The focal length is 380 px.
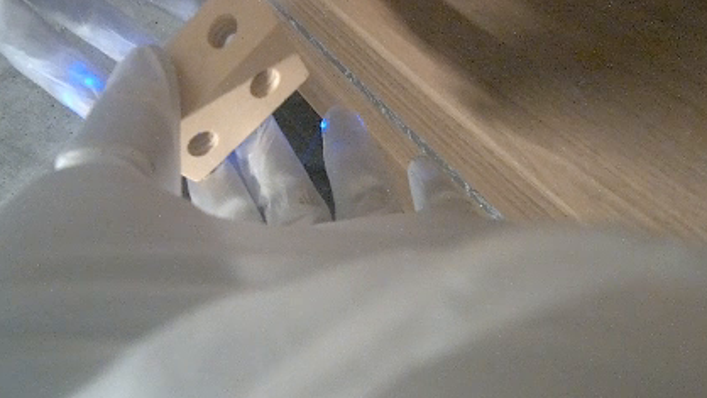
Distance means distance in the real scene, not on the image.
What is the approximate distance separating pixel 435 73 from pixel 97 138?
7.47 inches

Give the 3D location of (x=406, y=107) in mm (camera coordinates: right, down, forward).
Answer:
(37, -63, 293)

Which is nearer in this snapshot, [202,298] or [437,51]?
[202,298]

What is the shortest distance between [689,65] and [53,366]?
5.94 inches

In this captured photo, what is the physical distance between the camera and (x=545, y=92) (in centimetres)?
16.2

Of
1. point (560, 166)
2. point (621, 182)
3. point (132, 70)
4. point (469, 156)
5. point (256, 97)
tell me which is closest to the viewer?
point (132, 70)

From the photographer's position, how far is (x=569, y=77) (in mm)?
147

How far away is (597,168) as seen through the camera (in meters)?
0.167

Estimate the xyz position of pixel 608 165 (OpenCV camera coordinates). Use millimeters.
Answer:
(96, -12, 161)

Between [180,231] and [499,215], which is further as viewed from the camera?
[499,215]

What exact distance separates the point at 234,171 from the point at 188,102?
0.035 m

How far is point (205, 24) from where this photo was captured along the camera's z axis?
105mm

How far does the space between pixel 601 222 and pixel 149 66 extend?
0.194 metres

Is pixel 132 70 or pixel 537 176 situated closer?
pixel 132 70

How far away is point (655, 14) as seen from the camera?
11.1 centimetres

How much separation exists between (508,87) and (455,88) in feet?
0.136

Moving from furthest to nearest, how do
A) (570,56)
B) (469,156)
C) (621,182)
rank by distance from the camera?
(469,156), (621,182), (570,56)

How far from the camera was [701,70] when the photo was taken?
0.111 meters

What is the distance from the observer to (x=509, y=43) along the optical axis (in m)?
0.160

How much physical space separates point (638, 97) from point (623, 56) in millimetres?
14

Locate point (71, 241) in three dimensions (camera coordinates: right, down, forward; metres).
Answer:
(-0.040, 0.006, 0.049)

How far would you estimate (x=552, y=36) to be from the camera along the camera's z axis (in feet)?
0.464

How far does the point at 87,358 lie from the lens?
0.042 meters
